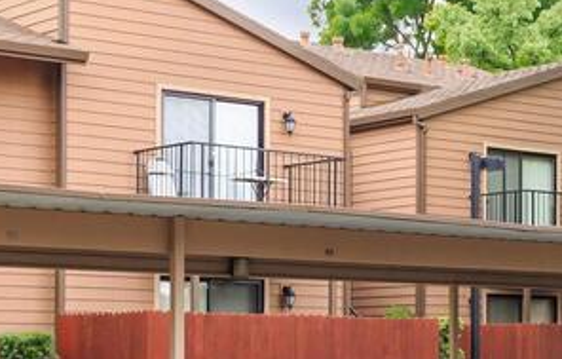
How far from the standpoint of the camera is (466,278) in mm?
19558

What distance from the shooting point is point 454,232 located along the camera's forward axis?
641 inches

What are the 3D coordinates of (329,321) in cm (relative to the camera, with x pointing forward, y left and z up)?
(2924, -75, -221)

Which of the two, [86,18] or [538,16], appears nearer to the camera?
[86,18]

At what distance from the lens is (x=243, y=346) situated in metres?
27.9

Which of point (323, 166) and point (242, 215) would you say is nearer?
point (242, 215)

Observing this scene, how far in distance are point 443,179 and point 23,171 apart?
33.0 feet

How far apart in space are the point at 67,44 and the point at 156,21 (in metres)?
2.01

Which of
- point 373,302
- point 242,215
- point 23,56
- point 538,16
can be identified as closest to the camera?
point 242,215

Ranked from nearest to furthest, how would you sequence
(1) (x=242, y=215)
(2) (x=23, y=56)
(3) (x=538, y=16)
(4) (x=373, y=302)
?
1. (1) (x=242, y=215)
2. (2) (x=23, y=56)
3. (4) (x=373, y=302)
4. (3) (x=538, y=16)

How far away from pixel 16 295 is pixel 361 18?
3575 centimetres

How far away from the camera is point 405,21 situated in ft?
214

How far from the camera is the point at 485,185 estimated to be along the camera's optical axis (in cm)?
3746

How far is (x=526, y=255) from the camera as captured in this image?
1764 cm

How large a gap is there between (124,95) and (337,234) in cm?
1453

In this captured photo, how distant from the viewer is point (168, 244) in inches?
577

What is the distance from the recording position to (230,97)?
31.6 m

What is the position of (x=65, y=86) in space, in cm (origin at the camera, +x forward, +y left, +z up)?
(2947, 342, 147)

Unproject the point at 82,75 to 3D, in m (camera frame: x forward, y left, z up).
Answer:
(29.64, 3.16, 1.66)

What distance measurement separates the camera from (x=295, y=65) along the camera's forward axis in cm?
3279

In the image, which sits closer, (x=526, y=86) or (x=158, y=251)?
(x=158, y=251)

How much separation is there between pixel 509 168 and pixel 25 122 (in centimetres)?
1197

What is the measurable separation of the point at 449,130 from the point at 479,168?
6.89 meters
